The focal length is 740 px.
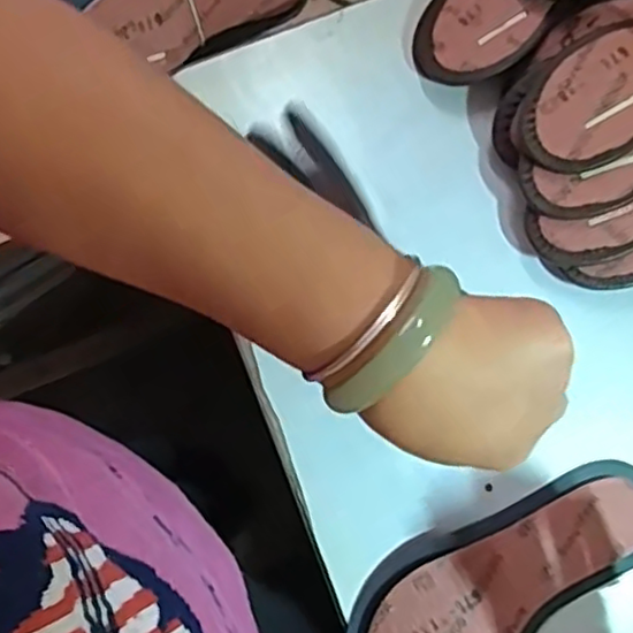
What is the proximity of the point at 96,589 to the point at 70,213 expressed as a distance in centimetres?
13.6

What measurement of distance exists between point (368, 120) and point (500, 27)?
123 mm

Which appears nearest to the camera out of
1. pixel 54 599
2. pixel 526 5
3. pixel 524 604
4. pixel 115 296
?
pixel 54 599

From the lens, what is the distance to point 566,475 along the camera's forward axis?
570mm

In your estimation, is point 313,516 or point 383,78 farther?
point 383,78

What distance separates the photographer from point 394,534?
1.824ft

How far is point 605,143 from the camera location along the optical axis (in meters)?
0.56

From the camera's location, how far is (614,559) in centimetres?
54.7

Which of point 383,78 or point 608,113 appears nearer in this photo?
point 608,113

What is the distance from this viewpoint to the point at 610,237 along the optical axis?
57.1 cm

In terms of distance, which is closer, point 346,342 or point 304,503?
point 346,342

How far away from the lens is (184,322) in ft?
4.03

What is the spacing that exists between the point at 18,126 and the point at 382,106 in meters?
0.43

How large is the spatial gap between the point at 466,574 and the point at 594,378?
180 mm

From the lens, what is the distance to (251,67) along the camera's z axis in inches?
24.92

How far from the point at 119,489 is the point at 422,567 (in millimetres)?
264

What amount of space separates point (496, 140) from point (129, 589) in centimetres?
45.8

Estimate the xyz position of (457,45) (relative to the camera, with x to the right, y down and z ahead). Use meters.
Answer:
(0.112, -0.219, 0.616)

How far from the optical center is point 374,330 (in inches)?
10.53

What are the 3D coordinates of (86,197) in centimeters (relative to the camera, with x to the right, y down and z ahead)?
(-8.3, -4.3, 26.2)

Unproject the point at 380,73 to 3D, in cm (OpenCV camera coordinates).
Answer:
(5.2, -20.5, 63.6)

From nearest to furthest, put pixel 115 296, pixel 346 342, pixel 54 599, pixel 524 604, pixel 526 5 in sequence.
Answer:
pixel 54 599
pixel 346 342
pixel 524 604
pixel 526 5
pixel 115 296

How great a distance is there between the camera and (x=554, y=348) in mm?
315
